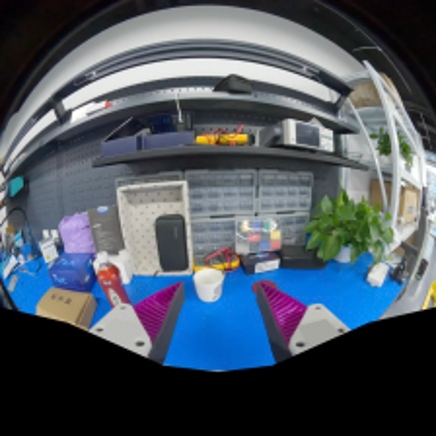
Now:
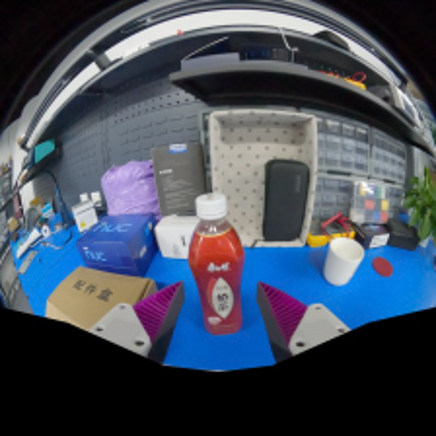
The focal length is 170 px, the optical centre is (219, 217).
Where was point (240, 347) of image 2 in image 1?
hidden
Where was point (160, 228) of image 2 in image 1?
[95, 263]
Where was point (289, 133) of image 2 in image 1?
[174, 193]
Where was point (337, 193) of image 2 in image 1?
[223, 232]
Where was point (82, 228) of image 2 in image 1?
[48, 260]
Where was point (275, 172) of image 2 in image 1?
[159, 226]
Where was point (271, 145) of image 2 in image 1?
[161, 203]
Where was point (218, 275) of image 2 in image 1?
[108, 287]
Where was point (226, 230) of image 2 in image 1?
[109, 267]
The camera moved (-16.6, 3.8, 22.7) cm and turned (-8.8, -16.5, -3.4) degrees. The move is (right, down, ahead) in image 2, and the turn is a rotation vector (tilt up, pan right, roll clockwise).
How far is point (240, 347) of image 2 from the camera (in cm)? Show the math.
Same point in image 1: hidden, so can't triangulate
Depth by eye ≈ 20.5 cm
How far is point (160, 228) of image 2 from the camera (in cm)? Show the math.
Same point in image 1: (95, 263)
Lens distortion: too large to triangulate
Depth by eye ≈ 41.0 cm
